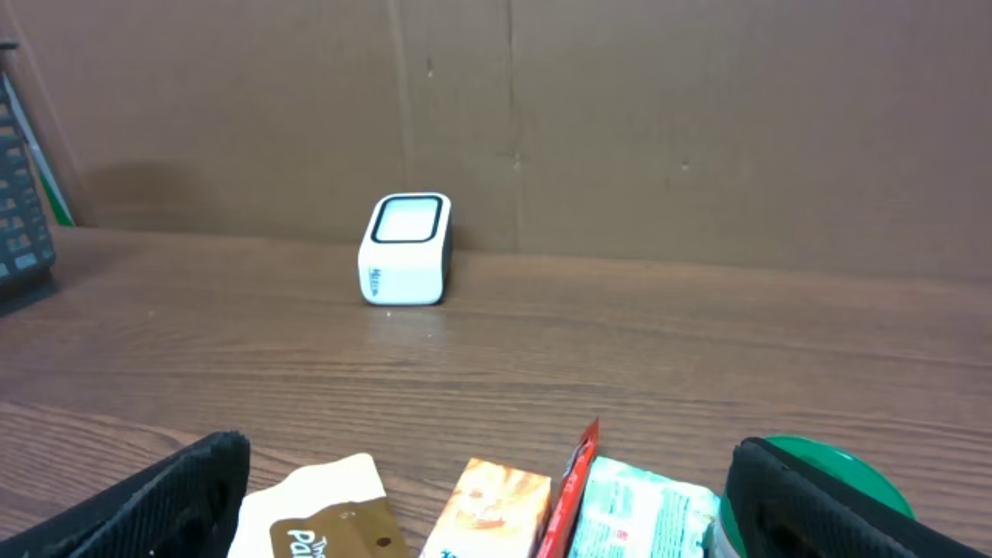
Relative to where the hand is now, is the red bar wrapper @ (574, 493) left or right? right
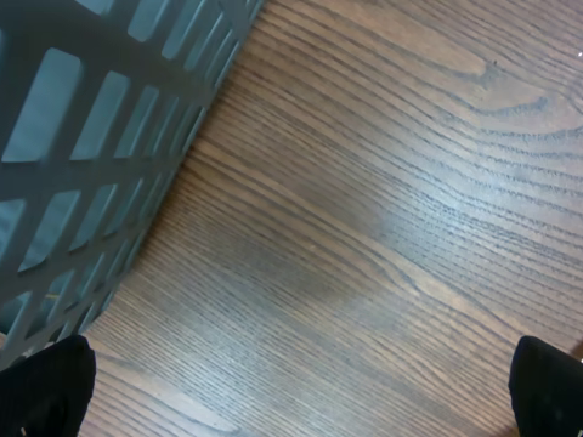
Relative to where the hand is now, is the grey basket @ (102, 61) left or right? left
